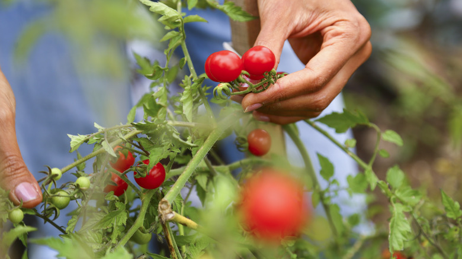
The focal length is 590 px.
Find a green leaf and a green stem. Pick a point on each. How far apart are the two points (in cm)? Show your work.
Green leaf: pixel (343, 120), depth ~ 45.0 cm
Green stem: pixel (311, 173), depth ~ 47.1 cm
Offset across the image ~ 4.7 cm
Depth offset = 47.1 - 45.0 = 2.1 cm
Straight-line distance = sqrt(offset across the image**2 + depth offset**2) = sqrt(4.7**2 + 2.1**2) = 5.1 cm
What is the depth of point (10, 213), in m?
0.322
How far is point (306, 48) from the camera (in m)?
0.501
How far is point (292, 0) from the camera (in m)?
0.442
